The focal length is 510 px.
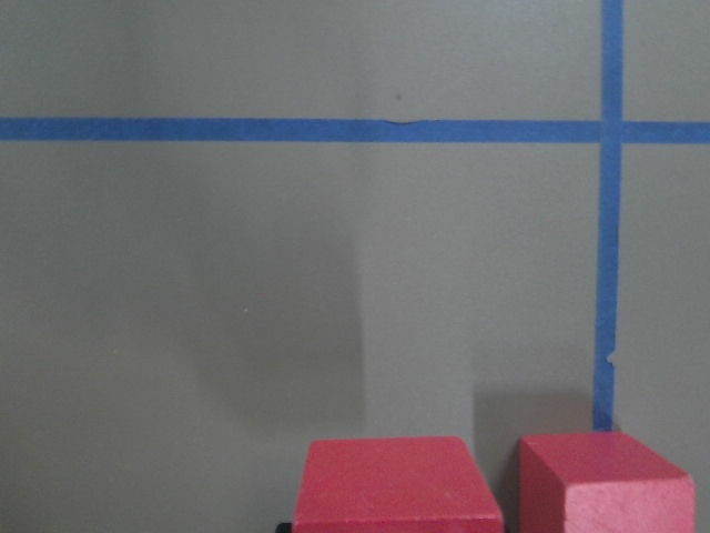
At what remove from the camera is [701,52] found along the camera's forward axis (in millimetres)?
233

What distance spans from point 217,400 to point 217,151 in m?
0.11

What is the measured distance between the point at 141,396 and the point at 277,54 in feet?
0.55

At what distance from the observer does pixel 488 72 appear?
231 millimetres

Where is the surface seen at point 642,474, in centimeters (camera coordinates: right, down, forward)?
(11.1, 7.9, 19.8)

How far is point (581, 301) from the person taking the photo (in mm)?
237

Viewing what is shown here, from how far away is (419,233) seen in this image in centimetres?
23.4

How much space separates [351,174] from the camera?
23.2 cm

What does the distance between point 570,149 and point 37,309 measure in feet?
0.83

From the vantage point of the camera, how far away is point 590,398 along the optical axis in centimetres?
23.9

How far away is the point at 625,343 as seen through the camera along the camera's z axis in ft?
0.78

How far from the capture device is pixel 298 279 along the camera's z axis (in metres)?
0.23

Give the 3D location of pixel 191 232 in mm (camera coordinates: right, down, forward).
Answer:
(-74, -16, 232)

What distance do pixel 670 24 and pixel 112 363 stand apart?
296 millimetres

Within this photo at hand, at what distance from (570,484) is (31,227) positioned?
250mm

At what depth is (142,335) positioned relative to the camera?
234 mm

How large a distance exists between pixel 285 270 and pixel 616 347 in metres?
0.16

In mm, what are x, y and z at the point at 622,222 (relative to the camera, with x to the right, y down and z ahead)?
(123, -21, 236)
